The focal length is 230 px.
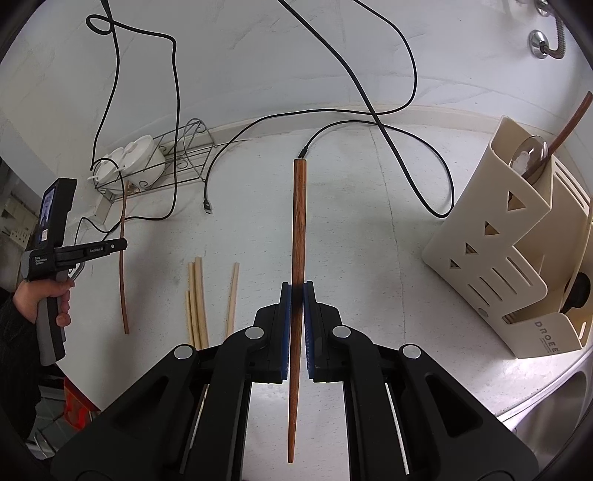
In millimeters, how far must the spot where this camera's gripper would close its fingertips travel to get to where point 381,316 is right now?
139

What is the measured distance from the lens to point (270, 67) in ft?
0.931

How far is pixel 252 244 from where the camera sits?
29.5 cm

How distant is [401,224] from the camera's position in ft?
0.864

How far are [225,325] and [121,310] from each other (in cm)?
21.8

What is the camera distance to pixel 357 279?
0.803 ft

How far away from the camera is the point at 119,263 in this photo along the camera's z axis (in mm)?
310

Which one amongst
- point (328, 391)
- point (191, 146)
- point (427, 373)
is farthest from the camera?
point (191, 146)

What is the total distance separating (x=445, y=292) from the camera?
21.3 centimetres

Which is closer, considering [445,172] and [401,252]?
[401,252]

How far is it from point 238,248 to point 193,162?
232mm

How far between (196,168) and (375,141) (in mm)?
329

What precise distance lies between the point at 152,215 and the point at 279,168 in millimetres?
256

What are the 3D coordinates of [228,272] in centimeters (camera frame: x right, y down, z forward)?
(-8.6, 5.0, 28.3)

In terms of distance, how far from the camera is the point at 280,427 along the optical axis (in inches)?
7.06

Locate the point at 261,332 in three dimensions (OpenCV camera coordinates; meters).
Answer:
(-0.012, 0.037, 0.078)

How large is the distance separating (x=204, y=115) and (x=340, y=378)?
44.6 centimetres

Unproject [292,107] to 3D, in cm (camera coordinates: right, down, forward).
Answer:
(-0.3, -22.0, 35.3)

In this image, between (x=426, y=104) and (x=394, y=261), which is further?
(x=426, y=104)

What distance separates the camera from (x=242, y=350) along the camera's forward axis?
6.8 cm

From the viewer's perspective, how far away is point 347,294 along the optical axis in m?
0.240

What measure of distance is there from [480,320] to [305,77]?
41.8 centimetres

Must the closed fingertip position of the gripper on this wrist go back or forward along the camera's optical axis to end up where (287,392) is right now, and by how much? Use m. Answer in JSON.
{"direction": "forward", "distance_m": 0.071}

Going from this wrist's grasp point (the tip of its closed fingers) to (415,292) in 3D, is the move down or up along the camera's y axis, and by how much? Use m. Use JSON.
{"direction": "down", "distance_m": 0.029}

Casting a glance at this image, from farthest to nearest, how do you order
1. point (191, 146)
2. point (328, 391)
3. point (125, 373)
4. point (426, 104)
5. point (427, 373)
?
point (191, 146), point (426, 104), point (125, 373), point (328, 391), point (427, 373)

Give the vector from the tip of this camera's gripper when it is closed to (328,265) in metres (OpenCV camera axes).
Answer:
(0.038, 0.000, 0.131)

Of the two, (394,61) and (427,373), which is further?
(394,61)
